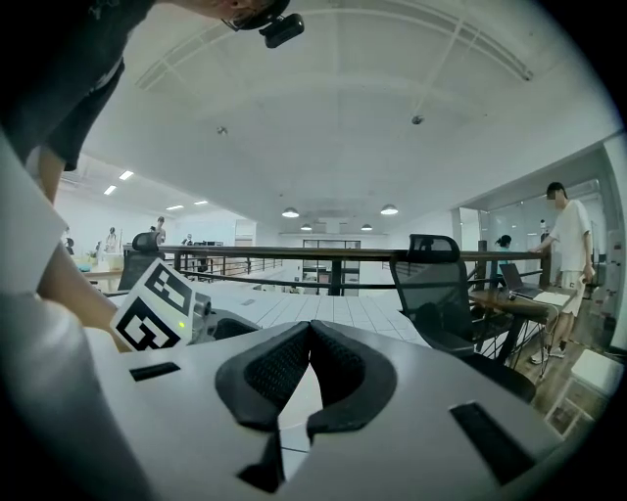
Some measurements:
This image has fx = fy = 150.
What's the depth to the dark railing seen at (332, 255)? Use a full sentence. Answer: The camera depth at the dark railing seen at (332, 255) is 2.9 feet.
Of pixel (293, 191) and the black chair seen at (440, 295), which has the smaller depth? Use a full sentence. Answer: Of pixel (293, 191) and the black chair seen at (440, 295), the one in front from the camera's view is the black chair seen at (440, 295).
